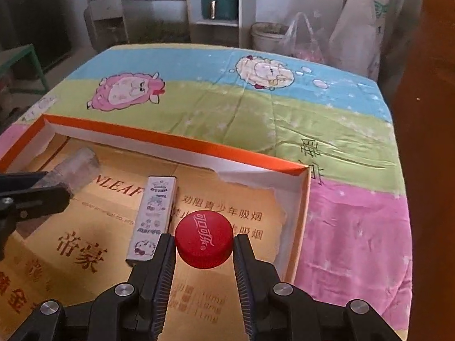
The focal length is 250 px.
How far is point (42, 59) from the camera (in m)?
1.968
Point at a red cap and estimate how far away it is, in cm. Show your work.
Position in the image: (205, 234)
Opposite edges: (203, 210), (203, 268)
Size in the image = 268 - 210 = 58 px
Physical size ~ 3.0 cm
Distance from the camera = focal length * physical size / size in the image = 250 * 3.0 / 58 = 12.9 cm
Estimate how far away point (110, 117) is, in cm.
29.4
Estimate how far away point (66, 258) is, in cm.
17.0
